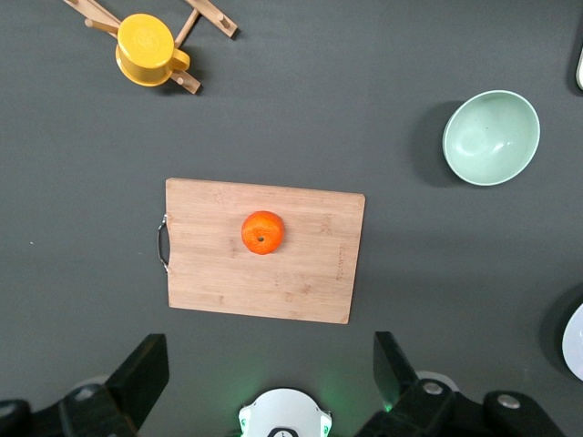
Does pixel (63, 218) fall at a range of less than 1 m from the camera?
Yes.
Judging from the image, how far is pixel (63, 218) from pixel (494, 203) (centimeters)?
About 74.4 cm.
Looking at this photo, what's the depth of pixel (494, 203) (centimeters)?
About 58.4 cm.
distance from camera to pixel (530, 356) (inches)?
About 25.8 in.
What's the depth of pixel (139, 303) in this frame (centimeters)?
About 66.1 cm.
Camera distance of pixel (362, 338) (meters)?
About 0.661 m.
